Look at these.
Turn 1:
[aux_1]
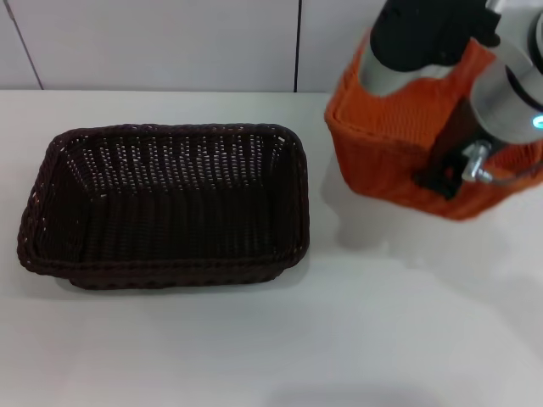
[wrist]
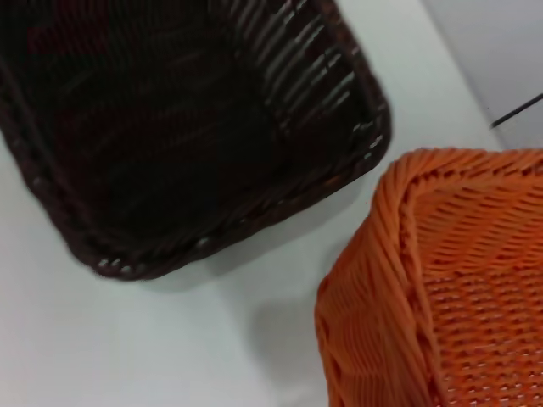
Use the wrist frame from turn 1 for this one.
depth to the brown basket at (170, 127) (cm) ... 36.3
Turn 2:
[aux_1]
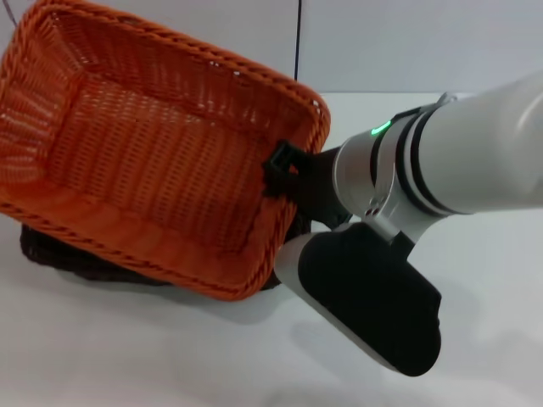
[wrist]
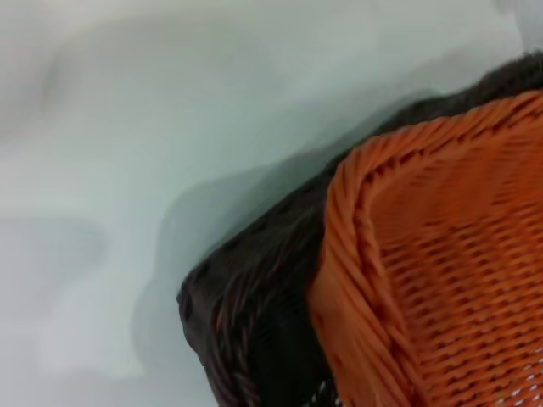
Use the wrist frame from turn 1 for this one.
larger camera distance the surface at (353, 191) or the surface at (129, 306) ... surface at (353, 191)
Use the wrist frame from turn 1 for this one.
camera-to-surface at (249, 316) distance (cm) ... 34.4
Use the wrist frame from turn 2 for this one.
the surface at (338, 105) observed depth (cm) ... 32.3
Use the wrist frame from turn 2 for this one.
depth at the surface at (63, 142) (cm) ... 24.0
